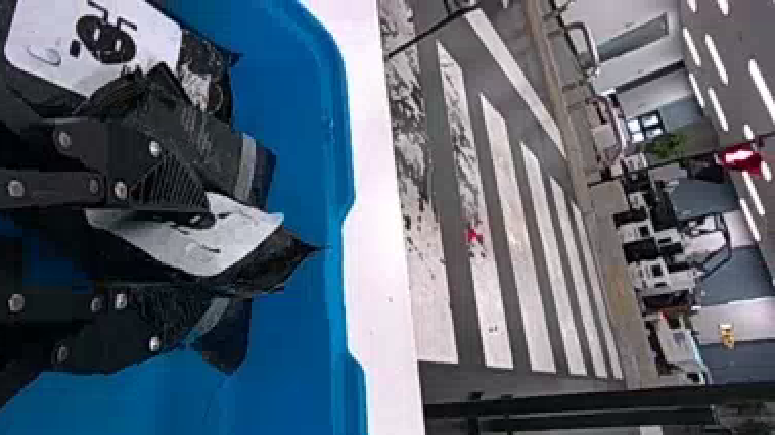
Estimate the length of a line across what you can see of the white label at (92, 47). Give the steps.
True span ≈ 8.0 cm
Opposite edges: (5, 47), (178, 47)
Span in the image = 178 − 5 = 173 px
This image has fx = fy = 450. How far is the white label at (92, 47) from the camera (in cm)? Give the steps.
Depth = focal length × true span / span in the image = 450 × 8.0 / 173 = 20.8 cm
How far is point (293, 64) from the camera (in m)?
0.274
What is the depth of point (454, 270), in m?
2.242
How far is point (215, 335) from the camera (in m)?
0.221
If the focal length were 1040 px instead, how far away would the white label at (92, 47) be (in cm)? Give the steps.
Depth = focal length × true span / span in the image = 1040 × 8.0 / 173 = 48.1 cm
